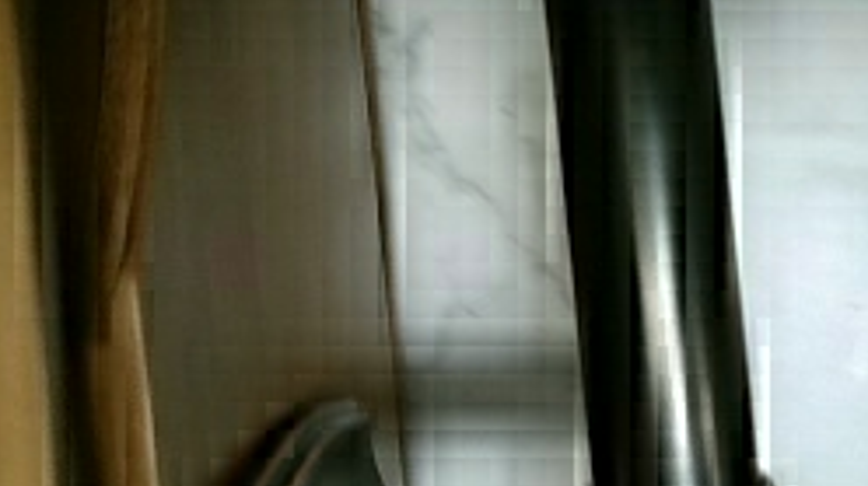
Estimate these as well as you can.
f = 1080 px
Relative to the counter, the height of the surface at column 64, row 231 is twelve centimetres.
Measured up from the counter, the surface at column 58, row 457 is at twelve centimetres.
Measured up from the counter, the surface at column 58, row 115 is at twelve centimetres.
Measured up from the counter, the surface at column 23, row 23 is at twelve centimetres.
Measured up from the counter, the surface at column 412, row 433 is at zero centimetres.
